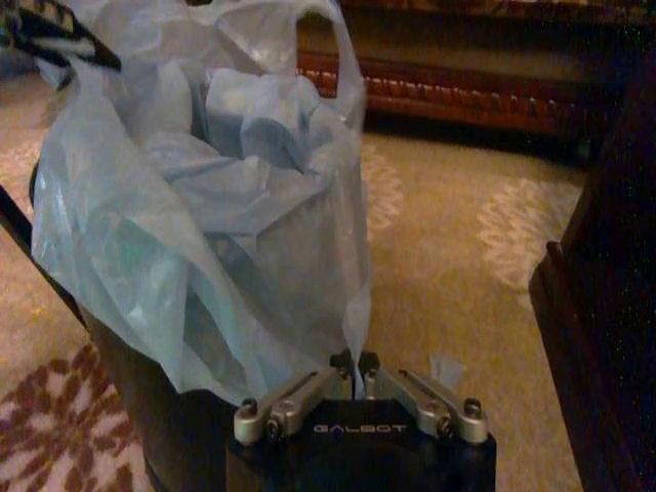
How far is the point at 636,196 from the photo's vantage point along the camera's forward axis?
1.371ft

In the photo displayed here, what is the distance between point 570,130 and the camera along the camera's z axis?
0.741 metres

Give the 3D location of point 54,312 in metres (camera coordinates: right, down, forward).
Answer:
(-0.416, 0.066, 0.496)

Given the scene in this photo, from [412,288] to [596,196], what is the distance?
0.866 feet

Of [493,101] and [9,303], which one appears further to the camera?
[493,101]

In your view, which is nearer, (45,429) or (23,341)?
(45,429)

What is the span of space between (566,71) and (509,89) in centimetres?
10.9

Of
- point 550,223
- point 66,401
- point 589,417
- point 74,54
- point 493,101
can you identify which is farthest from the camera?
point 493,101

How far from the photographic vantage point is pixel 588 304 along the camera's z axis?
1.415 ft

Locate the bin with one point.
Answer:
(154,411)

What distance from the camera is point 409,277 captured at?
56.7cm

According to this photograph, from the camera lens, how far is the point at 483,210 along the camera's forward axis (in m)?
0.699

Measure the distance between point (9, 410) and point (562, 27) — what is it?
3.331 ft

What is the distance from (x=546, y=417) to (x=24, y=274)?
79.7 centimetres

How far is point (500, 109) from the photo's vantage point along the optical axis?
0.750 metres

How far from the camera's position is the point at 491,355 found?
1.552 feet

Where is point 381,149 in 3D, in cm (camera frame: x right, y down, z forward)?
(12.9, -20.1, 85.6)

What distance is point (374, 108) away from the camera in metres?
0.802
